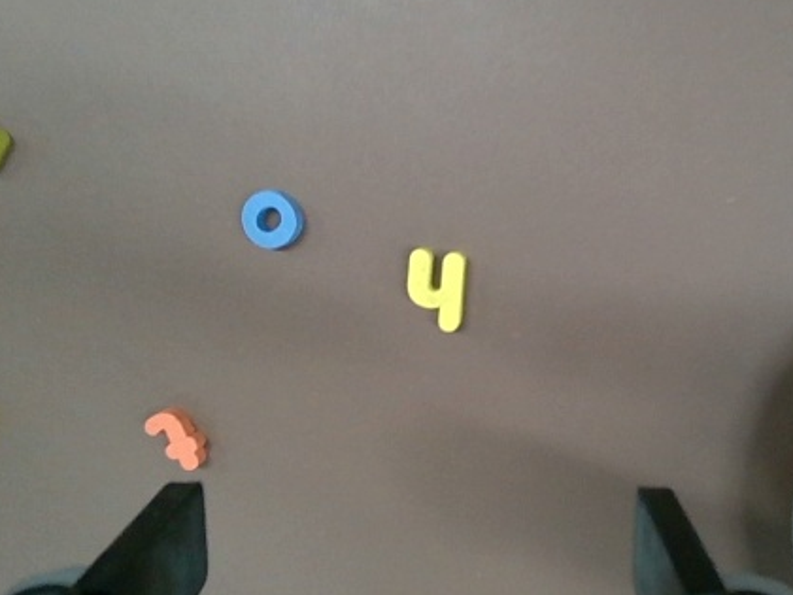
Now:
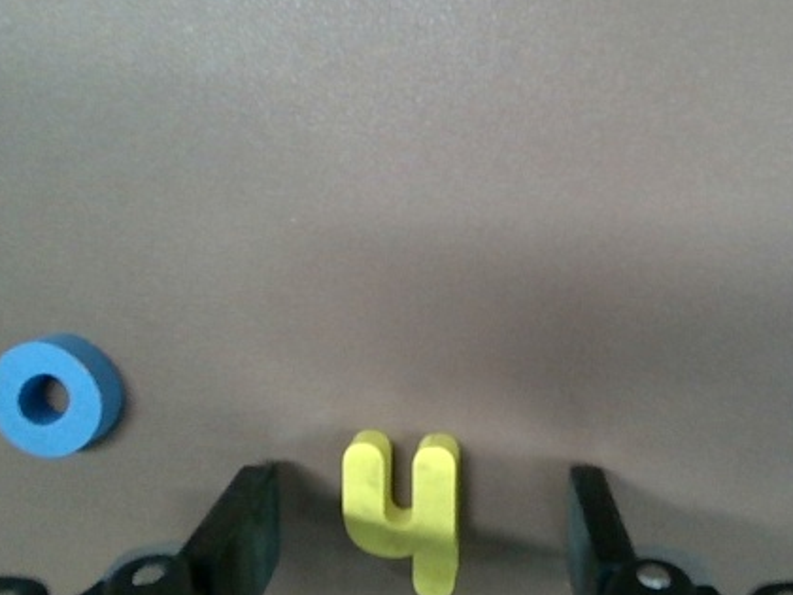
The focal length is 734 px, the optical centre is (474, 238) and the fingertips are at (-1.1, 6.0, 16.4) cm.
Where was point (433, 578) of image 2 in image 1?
[448, 320]
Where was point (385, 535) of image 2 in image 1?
[426, 296]
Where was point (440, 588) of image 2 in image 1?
[452, 325]
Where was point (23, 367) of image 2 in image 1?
[260, 203]
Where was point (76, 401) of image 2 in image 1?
[284, 220]
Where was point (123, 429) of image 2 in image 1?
[303, 239]
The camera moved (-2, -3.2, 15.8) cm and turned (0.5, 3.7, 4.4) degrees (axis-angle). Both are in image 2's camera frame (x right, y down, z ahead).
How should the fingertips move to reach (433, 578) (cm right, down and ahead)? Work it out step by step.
Same point in image 1: (448, 320)
Lens distortion: small
With the camera's turn undone = (448, 320) rotated by (-0.5, -3.7, -4.4) degrees = (407, 330)
Parallax in y = 330 - 578 = -248 px
Pixels from centre = 330 - 238 = 92 px
Depth = (focal length · move down - pixels from centre · move ahead) / parallax = (734 · (-3.2) - 92 · 15.8) / (-248) = (-2348.8 - 1453.6) / (-248) = -3802.4 / (-248) = 15.3 cm
Right of the camera = (x - centre x) · depth / focal length = (433 - 474) · 15.3 / 734 = -0.9 cm
Down from the camera = (y - centre y) · depth / focal length = (578 - 238) · 15.3 / 734 = 7.1 cm
Offset = (right, down, depth) - fingertips = (-0.9, 7.1, 15.3) - (-1.1, 6.0, 16.4) = (0.2, 1.1, -1.1) cm
Is that point where the fingertips would close? maybe
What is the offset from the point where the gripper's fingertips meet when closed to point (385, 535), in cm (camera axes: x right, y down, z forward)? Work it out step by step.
Same point in image 1: (426, 296)
Lens distortion: small
With the camera's turn undone = (426, 296) rotated by (-0.5, -3.7, -4.4) degrees = (383, 308)
Parallax in y = 308 - 535 = -227 px
Pixels from centre = 308 - 238 = 70 px
Depth = (focal length · move down - pixels from centre · move ahead) / parallax = (734 · (-3.2) - 70 · 15.8) / (-227) = (-2348.8 - 1106) / (-227) = -3454.8 / (-227) = 15.2 cm
Right of the camera = (x - centre x) · depth / focal length = (385 - 474) · 15.2 / 734 = -1.8 cm
Down from the camera = (y - centre y) · depth / focal length = (535 - 238) · 15.2 / 734 = 6.2 cm
Offset = (right, down, depth) - fingertips = (-1.8, 6.2, 15.2) - (-1.1, 6.0, 16.4) = (-0.7, 0.2, -1.2) cm
Is that point where the fingertips would close? yes
